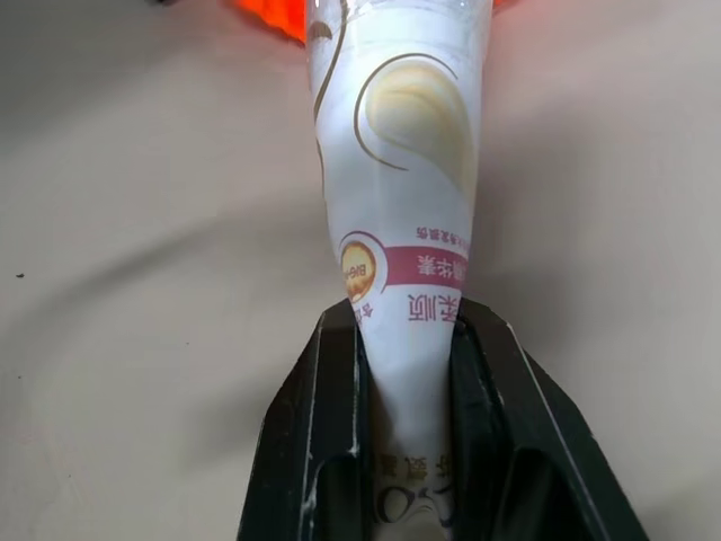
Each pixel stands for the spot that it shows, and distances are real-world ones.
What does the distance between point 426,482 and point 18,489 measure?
0.090m

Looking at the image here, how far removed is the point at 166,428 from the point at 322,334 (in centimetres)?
5.2

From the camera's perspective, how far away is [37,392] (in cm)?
10.1

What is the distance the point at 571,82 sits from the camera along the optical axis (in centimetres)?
12.6

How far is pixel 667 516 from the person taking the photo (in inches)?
3.37

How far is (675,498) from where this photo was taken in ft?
0.285

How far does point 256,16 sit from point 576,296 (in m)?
0.126

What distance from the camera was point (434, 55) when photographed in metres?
0.075

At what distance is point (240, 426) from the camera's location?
0.097 meters

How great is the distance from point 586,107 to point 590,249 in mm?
44

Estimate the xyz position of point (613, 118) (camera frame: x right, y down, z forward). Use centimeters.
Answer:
(7.2, -4.3, 12.3)

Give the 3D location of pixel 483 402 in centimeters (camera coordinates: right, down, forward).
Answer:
(1.8, 1.9, 6.2)

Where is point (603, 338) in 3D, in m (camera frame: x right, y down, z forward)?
(0.057, 0.015, 0.102)

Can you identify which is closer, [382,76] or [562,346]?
[382,76]

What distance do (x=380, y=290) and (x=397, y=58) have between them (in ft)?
0.129

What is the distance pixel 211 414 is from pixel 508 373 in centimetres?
6.7

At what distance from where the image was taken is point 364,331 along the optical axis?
0.225 feet

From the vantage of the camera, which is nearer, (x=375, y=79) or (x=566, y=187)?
(x=375, y=79)

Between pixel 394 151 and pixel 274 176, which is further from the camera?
pixel 274 176

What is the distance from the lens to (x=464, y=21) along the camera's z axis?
7.8 centimetres

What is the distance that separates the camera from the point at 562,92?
0.125 metres
